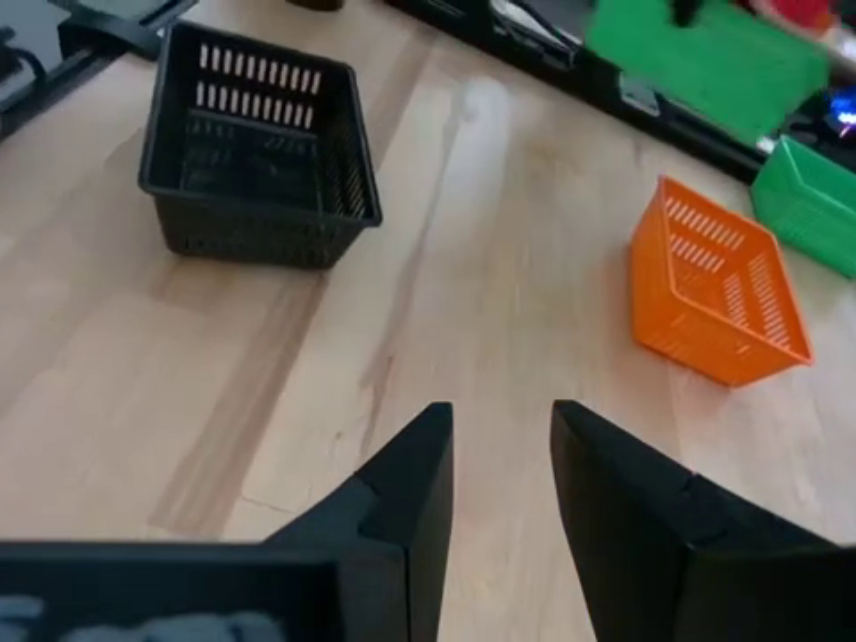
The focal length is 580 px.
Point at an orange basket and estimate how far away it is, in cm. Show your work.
Pixel: (717, 320)
Endpoints: (632, 249), (806, 336)
Span in the image = √((806 − 632)² + (336 − 249)²) = 195 px
Actual span ≈ 13.2 cm
Depth = focal length × actual span / span in the image = 580 × 13.2 / 195 = 39.3 cm
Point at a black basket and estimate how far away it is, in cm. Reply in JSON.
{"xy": [257, 177], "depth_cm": 35.3}
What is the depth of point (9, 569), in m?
0.035
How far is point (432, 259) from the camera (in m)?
0.372
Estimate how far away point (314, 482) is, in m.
0.249
